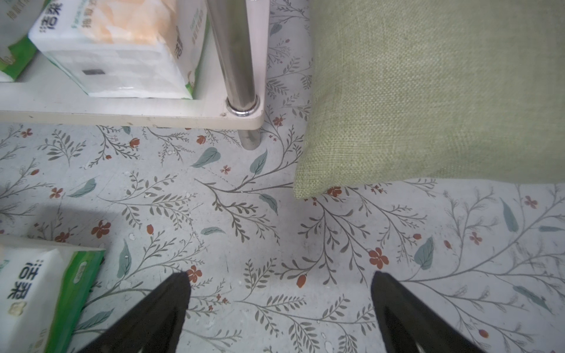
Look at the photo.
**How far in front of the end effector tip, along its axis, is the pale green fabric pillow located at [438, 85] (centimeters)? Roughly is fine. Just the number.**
8

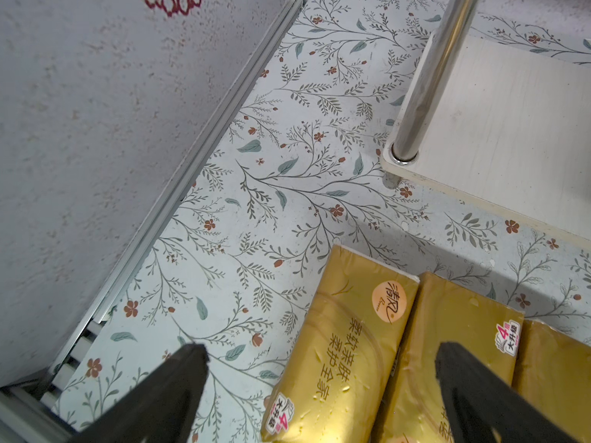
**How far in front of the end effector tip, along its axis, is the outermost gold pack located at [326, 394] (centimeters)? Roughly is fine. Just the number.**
5

